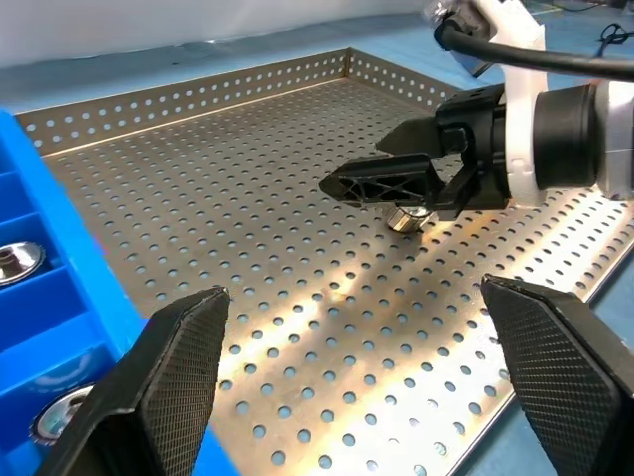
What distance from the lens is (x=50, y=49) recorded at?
19.37 inches

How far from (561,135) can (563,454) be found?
5.79 inches

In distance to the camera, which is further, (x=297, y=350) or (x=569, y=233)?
(x=569, y=233)

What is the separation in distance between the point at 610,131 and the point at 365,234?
0.520ft

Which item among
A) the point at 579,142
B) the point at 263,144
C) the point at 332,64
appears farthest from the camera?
the point at 332,64

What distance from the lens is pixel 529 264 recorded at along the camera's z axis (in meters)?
0.27

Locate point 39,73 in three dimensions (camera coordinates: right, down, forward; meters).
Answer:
(-0.327, -0.194, 0.458)

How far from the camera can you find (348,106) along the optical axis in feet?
1.50

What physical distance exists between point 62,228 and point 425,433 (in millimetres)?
200

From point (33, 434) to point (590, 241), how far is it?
356mm

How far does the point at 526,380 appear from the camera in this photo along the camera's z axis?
84mm

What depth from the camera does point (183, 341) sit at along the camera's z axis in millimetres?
75

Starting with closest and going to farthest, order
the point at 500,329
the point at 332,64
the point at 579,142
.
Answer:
the point at 500,329 < the point at 579,142 < the point at 332,64

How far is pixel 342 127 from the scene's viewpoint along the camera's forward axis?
419 millimetres

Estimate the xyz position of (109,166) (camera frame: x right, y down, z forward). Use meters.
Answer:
(-0.175, -0.061, 0.331)

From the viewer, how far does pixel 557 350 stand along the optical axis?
2.83 inches

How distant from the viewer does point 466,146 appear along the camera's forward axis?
0.21 metres

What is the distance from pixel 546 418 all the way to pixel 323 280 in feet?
0.58

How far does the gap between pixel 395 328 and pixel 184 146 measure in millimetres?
256

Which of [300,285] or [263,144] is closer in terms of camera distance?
[300,285]

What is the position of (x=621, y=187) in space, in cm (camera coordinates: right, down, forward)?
(13.2, -2.2, 16.7)

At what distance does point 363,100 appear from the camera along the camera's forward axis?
0.48m

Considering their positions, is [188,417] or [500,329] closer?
[188,417]
